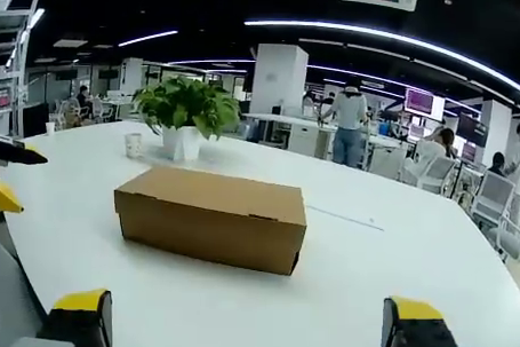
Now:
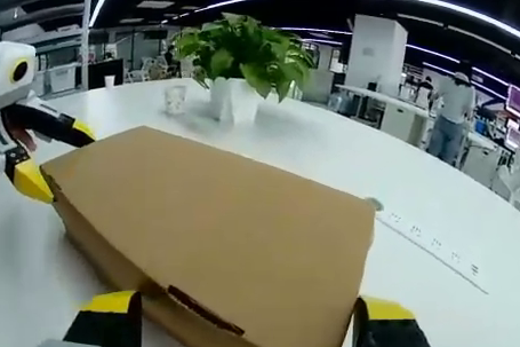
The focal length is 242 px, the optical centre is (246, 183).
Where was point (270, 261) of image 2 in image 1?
[272, 206]
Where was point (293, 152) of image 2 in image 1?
[236, 176]
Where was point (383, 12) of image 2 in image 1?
[285, 38]
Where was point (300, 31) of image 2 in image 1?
[203, 63]
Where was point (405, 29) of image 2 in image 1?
[306, 51]
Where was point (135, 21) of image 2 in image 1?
[48, 60]
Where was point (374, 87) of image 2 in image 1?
[278, 110]
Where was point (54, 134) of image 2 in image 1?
moved
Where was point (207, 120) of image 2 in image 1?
[163, 160]
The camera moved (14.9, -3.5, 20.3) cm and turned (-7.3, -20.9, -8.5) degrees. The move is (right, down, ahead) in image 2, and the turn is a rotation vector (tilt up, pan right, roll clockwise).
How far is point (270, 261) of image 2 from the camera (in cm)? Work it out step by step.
Match in image 1: (272, 206)
Lens distortion: small
Corrected for the turn = (272, 206) rotated by (7.3, 20.9, 8.5) degrees = (367, 187)
Disparity in x = 367 − 270 = 97 px
Pixels from centre = 367 − 246 = 121 px
Depth = (focal length × move right − pixels from centre × move ahead) / disparity = (242 × 14.9 − 121 × 20.3) / 97 = (3605.8 − 2456.3) / 97 = 1149.5 / 97 = 11.9 cm
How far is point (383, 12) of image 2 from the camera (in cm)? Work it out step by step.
Match in image 1: (285, 38)
Lens distortion: too large to triangulate
Estimated depth ≈ 366.5 cm
